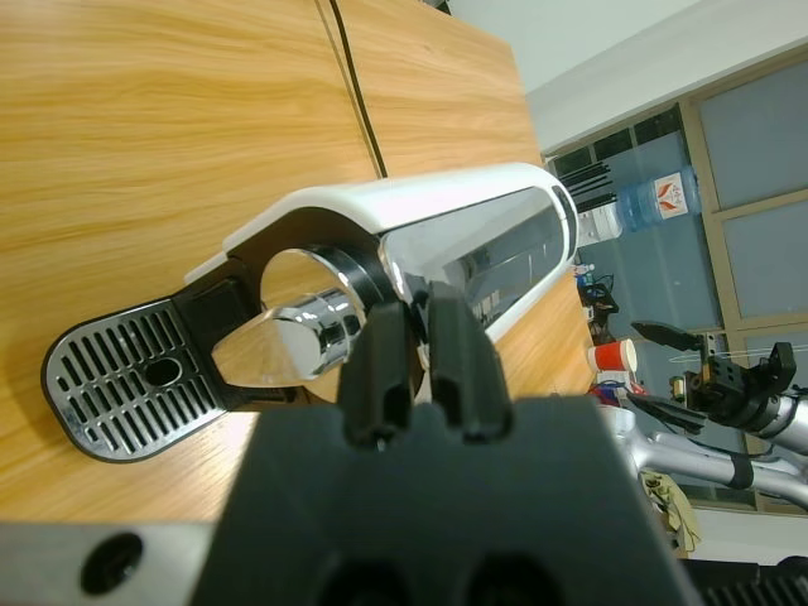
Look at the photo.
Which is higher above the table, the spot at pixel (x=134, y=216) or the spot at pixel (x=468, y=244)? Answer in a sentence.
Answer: The spot at pixel (x=468, y=244) is higher.
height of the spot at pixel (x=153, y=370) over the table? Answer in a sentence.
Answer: Its height is 26 mm.
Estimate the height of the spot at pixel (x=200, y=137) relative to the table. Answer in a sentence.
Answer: It's 0 mm up.
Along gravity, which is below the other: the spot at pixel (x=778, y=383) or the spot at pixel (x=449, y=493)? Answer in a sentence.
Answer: The spot at pixel (x=449, y=493) is lower.
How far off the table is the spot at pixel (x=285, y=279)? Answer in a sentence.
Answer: Its height is 171 mm.
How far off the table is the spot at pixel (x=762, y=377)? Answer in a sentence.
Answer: It's 309 mm up.
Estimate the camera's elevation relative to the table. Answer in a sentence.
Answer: It's 293 mm up.
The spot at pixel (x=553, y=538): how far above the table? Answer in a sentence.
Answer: Its height is 274 mm.
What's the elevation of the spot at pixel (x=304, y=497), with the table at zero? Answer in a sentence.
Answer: It's 248 mm up.
